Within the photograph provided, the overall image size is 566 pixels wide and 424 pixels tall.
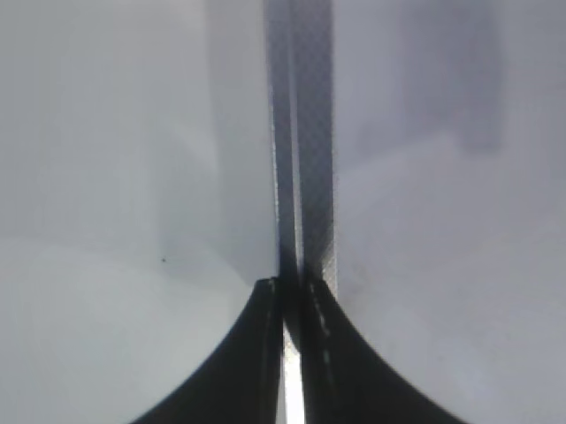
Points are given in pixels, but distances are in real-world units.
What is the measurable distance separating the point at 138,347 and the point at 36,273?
35 millimetres

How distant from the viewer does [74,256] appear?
0.391 feet

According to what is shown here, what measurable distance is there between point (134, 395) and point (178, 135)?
7.8 centimetres

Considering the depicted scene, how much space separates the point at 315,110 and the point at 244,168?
24mm

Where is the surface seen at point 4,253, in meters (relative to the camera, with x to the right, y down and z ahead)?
(-0.075, 0.015, 0.119)

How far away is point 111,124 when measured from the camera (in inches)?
4.38

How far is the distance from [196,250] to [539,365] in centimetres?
10.3

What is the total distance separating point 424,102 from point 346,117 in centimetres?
2.0

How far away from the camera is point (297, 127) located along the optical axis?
0.372 ft

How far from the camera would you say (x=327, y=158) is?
11.5 centimetres

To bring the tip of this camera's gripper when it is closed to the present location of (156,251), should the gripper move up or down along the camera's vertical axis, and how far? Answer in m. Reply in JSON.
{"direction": "up", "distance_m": 0.021}

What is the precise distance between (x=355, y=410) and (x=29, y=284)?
99mm

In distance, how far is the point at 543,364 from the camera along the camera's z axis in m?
0.125

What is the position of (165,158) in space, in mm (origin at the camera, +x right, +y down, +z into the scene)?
(-30, -10, 113)

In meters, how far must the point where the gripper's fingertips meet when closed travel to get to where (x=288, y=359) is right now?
0.016

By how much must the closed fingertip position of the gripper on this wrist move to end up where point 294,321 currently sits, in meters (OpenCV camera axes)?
(0.000, 0.000, 0.004)

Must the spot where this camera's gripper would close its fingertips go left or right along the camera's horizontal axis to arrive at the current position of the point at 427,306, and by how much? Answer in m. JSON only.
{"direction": "right", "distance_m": 0.037}

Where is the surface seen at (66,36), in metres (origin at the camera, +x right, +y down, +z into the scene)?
(-0.052, -0.039, 0.106)

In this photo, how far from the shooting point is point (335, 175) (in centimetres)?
11.5

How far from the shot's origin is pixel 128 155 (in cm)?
11.3

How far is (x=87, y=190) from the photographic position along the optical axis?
115 mm

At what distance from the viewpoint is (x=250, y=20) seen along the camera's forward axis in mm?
107
